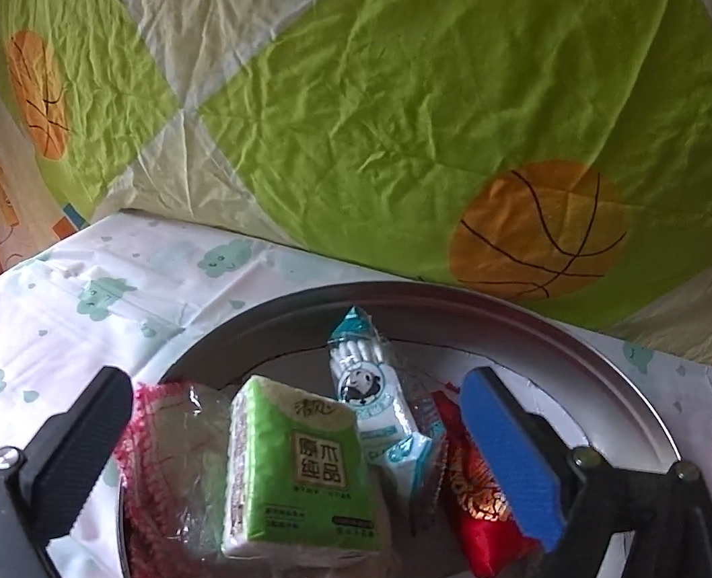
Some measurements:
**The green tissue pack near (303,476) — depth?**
about 12.8 cm

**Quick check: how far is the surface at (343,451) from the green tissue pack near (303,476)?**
about 2.3 cm

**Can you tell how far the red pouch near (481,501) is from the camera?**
about 15.9 cm

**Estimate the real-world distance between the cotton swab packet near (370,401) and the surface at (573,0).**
about 28.4 cm

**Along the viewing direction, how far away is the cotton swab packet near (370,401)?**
about 19.6 cm

